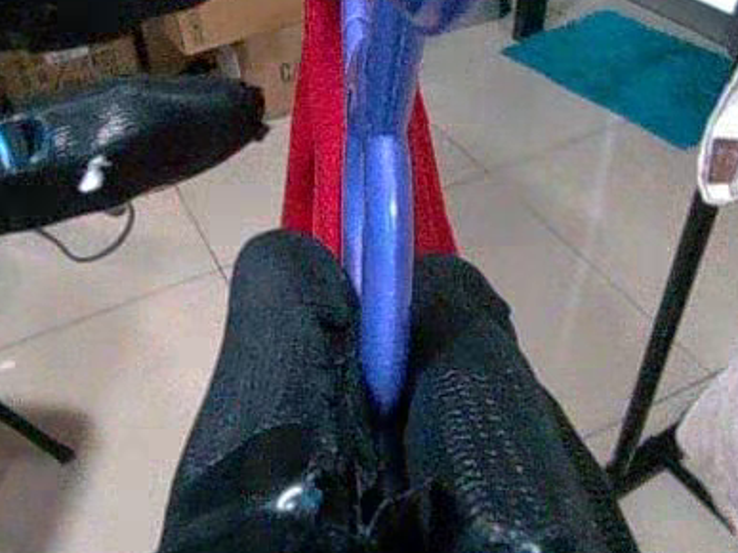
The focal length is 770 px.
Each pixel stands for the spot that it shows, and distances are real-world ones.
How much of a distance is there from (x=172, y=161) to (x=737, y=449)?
0.45 m

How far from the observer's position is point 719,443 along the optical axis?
20.41 inches

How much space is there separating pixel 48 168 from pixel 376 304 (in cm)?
8.7

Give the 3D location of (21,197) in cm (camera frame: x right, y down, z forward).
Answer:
(-6.4, -1.4, 13.7)

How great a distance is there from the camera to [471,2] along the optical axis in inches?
2.41

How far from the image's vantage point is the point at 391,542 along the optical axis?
63 millimetres

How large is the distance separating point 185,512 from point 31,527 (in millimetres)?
1068

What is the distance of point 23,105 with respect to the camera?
13.7 centimetres

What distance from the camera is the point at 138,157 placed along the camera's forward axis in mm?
142

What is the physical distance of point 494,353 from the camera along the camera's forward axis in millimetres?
72

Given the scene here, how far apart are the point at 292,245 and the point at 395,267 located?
0.01m

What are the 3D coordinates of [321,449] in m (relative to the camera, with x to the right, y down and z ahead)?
(-0.004, 0.013, 0.061)

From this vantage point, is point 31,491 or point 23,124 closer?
point 23,124

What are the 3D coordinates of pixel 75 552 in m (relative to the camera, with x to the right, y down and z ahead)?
(-0.368, 0.344, 0.970)

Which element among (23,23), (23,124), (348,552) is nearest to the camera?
(348,552)

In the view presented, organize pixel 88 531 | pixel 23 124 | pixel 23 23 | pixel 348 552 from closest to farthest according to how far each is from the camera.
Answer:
pixel 348 552 → pixel 23 124 → pixel 23 23 → pixel 88 531

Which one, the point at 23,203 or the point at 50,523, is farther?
the point at 50,523

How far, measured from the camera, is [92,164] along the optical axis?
0.448 feet

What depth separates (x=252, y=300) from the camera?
75 mm

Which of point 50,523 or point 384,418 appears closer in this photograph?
point 384,418

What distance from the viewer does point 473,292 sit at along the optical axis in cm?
8.0

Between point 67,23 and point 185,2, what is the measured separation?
0.03 metres
